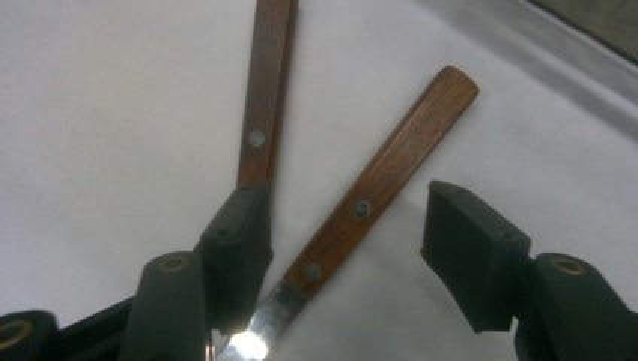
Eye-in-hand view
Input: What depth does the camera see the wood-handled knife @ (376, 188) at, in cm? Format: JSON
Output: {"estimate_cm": 11.7}
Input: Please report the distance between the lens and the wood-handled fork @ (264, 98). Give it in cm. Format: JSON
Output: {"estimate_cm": 12.4}
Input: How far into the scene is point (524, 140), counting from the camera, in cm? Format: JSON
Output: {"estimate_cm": 12.1}
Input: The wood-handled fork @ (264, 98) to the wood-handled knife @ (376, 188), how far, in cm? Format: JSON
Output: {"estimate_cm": 5.4}
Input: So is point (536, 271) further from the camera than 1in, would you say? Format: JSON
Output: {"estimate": true}
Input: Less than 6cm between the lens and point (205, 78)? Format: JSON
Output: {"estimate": false}
